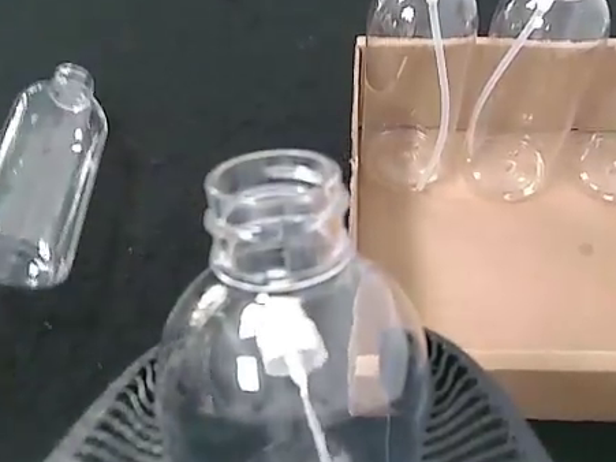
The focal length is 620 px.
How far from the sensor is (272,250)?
0.300ft

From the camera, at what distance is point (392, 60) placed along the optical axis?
0.24m

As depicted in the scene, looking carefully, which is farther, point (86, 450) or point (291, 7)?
point (291, 7)

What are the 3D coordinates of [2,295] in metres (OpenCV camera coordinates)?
(-0.123, 0.026, 0.257)

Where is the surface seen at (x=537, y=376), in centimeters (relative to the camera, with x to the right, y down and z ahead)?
(6.8, 4.3, 18.2)

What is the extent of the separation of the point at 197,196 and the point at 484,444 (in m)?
0.20

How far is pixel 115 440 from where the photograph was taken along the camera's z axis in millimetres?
94

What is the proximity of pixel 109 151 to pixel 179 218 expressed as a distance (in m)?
0.05

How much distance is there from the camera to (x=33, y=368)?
24.0cm

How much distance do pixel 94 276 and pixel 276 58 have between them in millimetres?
137

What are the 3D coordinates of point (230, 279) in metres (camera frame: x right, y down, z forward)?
(-0.012, 0.007, 0.095)

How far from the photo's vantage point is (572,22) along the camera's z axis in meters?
0.21

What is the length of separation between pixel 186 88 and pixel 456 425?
245 millimetres

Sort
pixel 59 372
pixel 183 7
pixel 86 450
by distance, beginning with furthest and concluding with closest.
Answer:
1. pixel 183 7
2. pixel 59 372
3. pixel 86 450

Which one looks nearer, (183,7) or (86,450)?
(86,450)

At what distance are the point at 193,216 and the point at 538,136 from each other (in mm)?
150

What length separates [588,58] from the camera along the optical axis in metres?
0.22

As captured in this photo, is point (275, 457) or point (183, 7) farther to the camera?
point (183, 7)

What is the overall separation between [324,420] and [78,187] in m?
0.21

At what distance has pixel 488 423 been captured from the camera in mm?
93

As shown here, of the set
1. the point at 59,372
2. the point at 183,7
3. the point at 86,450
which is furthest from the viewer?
the point at 183,7

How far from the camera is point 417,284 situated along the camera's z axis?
24.9 centimetres

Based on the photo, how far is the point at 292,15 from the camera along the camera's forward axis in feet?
1.06
